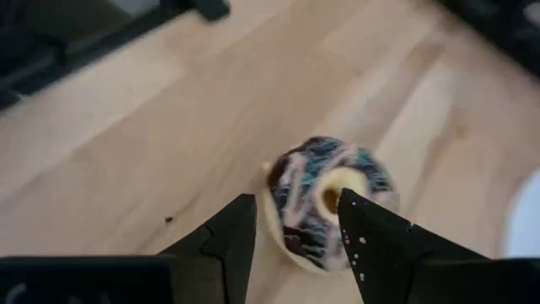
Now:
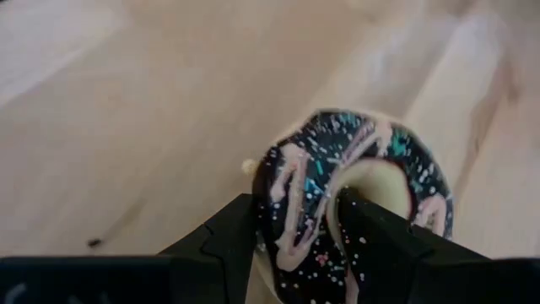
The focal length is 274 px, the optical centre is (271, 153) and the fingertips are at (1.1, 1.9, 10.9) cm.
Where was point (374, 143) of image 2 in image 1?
[346, 157]
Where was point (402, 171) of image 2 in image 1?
[365, 174]
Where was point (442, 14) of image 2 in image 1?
[410, 71]
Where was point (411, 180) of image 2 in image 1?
[370, 180]
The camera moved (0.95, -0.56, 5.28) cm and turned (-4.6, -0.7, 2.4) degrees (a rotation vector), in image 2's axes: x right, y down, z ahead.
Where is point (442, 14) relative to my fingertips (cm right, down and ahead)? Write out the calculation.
Same point in image 1: (410, 71)
Lens distortion: small
Without the rotation = (410, 71) rotated by (4.6, 0.7, -2.4) degrees = (414, 40)
Disparity in x = 414 - 442 = -28 px
Pixels from centre = 414 - 271 = 143 px
Depth = (focal length * move right - pixels from centre * move ahead) / disparity = (274 * 0.95 - 143 * 5.28) / (-28) = (260.3 - 755.04) / (-28) = -494.74 / (-28) = 17.7 cm
Right of the camera ≈ 11.2 cm
Down from the camera ≈ -9.1 cm
Offset = (right, down, depth) - fingertips = (11.2, -9.1, 17.7) - (1.1, 1.9, 10.9) = (10.1, -11.0, 6.8) cm
Between the fingers? no
